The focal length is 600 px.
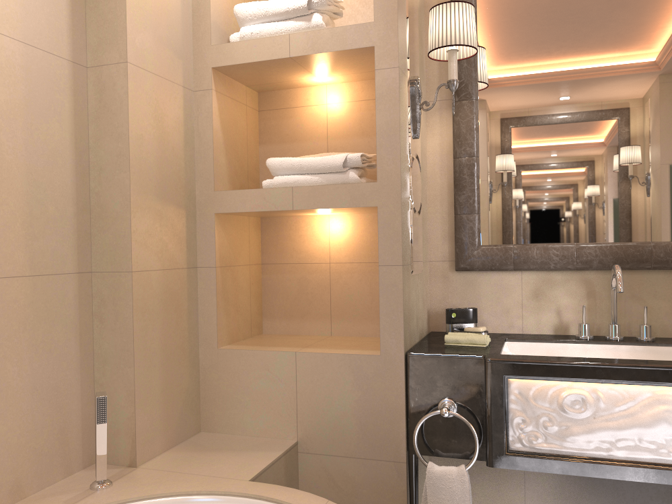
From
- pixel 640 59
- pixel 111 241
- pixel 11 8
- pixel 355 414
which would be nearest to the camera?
pixel 11 8

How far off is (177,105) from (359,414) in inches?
48.3

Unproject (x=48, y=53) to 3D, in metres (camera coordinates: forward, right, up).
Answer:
(1.72, -0.83, 0.57)

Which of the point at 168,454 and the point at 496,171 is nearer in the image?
the point at 168,454

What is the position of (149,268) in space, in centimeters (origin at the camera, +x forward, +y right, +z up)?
(190, -60, -5)

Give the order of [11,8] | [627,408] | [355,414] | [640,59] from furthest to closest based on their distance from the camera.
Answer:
[640,59] → [355,414] → [627,408] → [11,8]

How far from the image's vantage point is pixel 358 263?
2367 mm

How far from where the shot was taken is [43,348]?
168 centimetres

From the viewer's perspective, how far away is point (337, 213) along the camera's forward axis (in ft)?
7.58

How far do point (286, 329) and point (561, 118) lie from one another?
1.35 meters

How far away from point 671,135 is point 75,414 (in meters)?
2.18

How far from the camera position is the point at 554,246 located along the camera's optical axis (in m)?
2.22

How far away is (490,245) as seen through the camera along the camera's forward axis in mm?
2303

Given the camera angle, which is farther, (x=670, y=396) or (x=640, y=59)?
(x=640, y=59)

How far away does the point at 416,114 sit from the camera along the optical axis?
2121 millimetres

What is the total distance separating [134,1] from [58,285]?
905 mm

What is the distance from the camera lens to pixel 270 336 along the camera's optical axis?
243 cm

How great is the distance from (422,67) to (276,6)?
61 cm

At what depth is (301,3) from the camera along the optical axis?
2.03 m

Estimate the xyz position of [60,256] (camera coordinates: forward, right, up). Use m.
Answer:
(1.75, -0.81, -0.01)

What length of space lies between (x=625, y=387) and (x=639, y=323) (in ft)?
1.78

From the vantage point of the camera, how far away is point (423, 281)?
2.27 m

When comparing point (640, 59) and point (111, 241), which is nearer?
point (111, 241)
